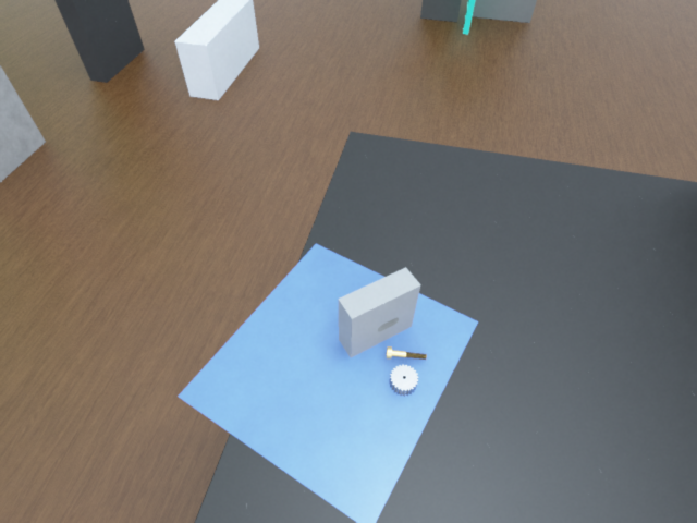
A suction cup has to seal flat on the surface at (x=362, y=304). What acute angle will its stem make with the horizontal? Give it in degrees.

Approx. 90°

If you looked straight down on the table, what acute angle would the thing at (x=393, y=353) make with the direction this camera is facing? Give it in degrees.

Approx. 84°

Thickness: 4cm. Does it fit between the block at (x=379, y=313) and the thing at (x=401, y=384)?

Yes

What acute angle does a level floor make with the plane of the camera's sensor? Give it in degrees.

Approx. 40°

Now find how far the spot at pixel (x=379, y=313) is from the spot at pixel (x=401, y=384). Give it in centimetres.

Approx. 13cm

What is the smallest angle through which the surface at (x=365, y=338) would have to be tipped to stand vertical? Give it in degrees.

Approx. 0°

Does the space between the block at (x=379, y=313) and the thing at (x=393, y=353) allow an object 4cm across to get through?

No

